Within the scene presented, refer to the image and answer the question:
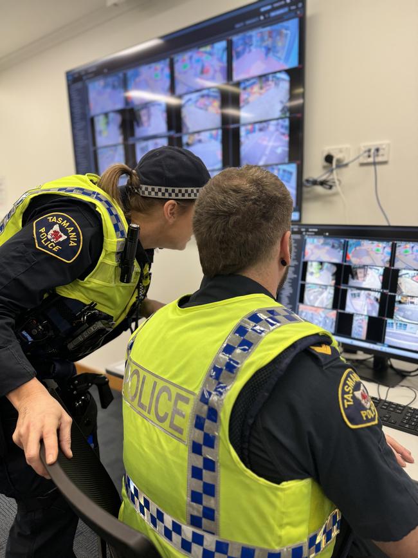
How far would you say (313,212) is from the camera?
6.35 ft

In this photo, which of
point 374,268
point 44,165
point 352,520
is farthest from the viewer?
point 44,165

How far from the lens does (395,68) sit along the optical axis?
5.28 feet

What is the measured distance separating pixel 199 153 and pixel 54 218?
1354 mm

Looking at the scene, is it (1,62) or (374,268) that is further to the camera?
(1,62)

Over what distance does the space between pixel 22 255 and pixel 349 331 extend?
1.14 m

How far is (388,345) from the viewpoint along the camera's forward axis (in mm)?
1397

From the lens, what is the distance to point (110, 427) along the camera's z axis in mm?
2531

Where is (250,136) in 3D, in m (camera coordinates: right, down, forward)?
(0.21, -0.73, 2.01)

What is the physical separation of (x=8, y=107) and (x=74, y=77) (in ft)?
3.19

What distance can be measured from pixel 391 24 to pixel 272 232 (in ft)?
4.57

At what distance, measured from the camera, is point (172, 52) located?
2221 mm

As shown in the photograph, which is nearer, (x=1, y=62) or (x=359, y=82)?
(x=359, y=82)

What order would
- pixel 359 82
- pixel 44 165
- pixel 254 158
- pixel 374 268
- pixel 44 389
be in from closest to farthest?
pixel 44 389 → pixel 374 268 → pixel 359 82 → pixel 254 158 → pixel 44 165

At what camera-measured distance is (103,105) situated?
2615 millimetres

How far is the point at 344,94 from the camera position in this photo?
1.75 m

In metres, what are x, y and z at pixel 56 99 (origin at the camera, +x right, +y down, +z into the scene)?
(-1.14, -1.34, 2.95)

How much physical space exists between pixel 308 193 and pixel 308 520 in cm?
155

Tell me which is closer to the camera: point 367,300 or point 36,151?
point 367,300

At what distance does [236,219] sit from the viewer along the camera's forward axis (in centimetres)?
75

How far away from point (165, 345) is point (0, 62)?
11.8 feet

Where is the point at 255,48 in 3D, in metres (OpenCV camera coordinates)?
(0.23, -1.11, 1.91)

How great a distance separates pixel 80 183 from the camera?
1173 mm
